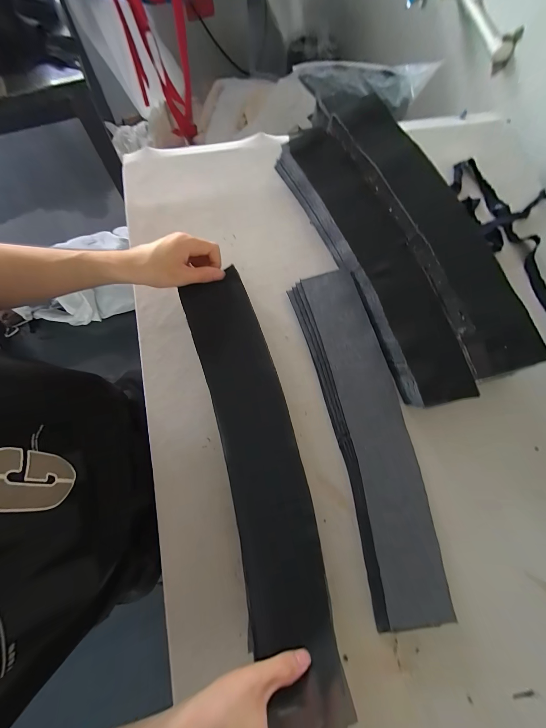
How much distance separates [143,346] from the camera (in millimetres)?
418

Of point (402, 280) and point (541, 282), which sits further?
point (541, 282)

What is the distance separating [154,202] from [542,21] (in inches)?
34.96

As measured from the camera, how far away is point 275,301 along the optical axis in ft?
1.44

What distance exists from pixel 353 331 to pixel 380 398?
0.362 ft

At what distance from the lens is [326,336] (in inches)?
15.87

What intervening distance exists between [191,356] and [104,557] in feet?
0.90

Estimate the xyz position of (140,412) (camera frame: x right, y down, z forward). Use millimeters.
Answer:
(-207, 75, 402)

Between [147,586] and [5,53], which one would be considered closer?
[147,586]

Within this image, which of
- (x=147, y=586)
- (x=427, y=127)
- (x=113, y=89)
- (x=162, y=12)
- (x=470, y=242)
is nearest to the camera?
(x=147, y=586)

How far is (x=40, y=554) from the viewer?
0.24 m

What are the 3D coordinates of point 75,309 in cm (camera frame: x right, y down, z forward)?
(-85.9, -23.9, 111.4)

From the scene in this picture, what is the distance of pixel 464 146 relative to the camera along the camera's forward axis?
51.4cm

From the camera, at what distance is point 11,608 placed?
0.21 metres

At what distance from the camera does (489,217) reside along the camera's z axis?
47.3 cm

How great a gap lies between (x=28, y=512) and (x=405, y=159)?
2.238ft

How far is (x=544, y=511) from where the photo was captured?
40.2 cm

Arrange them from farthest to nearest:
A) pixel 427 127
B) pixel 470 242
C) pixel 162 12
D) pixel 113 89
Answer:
pixel 113 89 → pixel 162 12 → pixel 427 127 → pixel 470 242

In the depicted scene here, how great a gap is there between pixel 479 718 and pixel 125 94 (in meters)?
1.78

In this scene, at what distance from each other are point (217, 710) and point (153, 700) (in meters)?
0.09

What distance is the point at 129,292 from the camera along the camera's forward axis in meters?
1.10

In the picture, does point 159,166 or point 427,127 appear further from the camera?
point 427,127

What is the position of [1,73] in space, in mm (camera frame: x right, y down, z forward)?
(-597, -639, 564)
